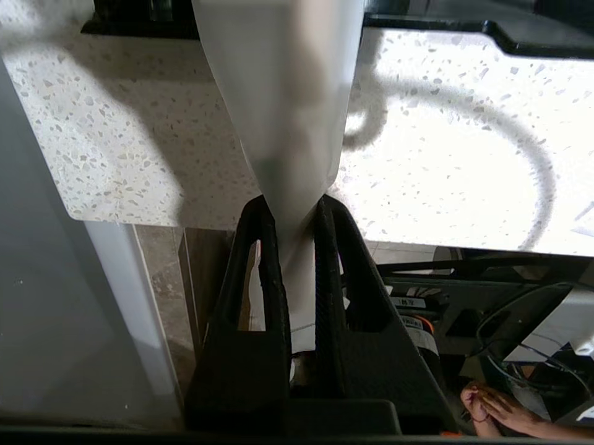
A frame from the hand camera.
What's the camera's distance to the counter at (143, 155), in mm? Just the number.
212

Judging by depth only, is point (440, 43) nearer to the viewer than point (576, 359)? (yes/no)
Yes

How far is point (162, 332) from me, looking through this camera, in mm? Just the number.
846

distance point (440, 43) and the counter at (143, 155)
(in mm) Just the number.
152

quick check: point (549, 88) or point (544, 361) closer to cam?
point (549, 88)

